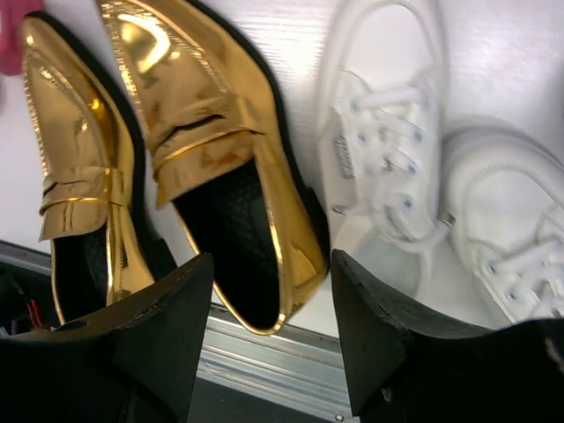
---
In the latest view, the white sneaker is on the right.
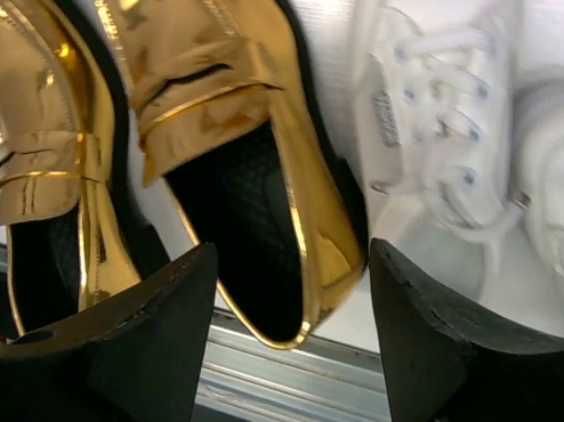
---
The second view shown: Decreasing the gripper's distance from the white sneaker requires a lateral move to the right.
